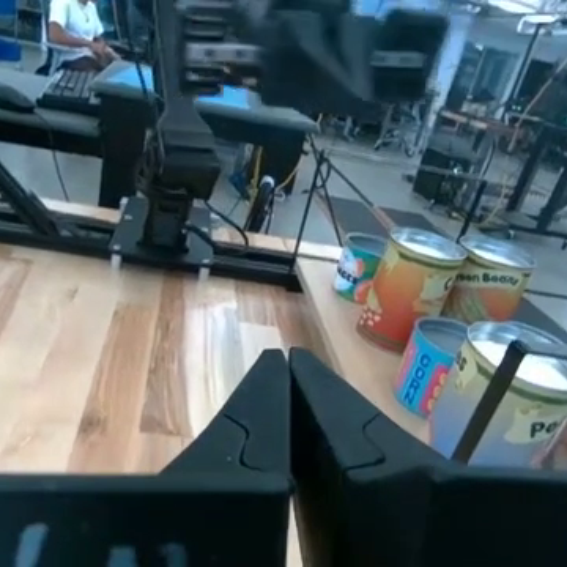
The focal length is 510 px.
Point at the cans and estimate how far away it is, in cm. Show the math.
Pixel: (411, 287)
Edge pixels: (380, 344), (434, 233)
Size in the image = sqrt((434 - 380)^2 + (344 - 233)^2) = 123 px
True size: about 11.1 cm
Depth = focal length * true size / size in the image = 510 * 11.1 / 123 = 46.0 cm
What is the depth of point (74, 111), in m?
1.053
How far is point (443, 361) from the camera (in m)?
0.371
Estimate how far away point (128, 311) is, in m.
0.538
